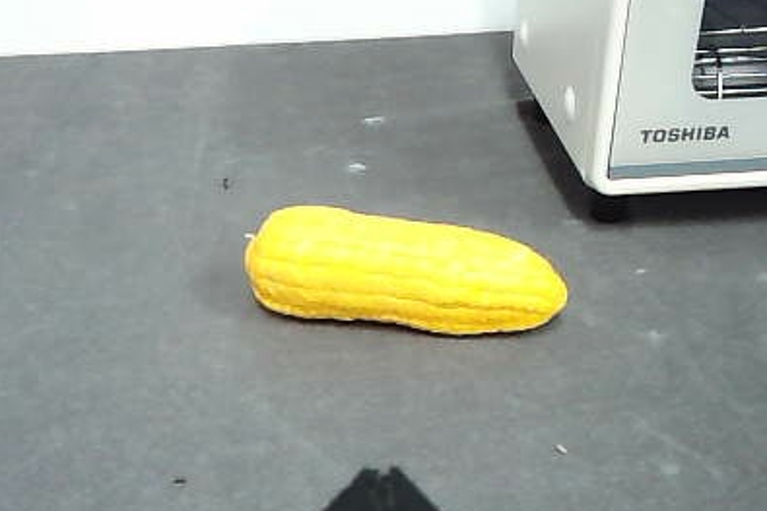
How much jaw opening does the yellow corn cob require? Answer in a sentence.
The width of the yellow corn cob is 4.4 centimetres.
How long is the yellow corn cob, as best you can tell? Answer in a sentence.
In real life, the yellow corn cob is about 13.6 centimetres long.
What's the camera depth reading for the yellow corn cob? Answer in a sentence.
The distance between the lens and the yellow corn cob is 35.3 centimetres.
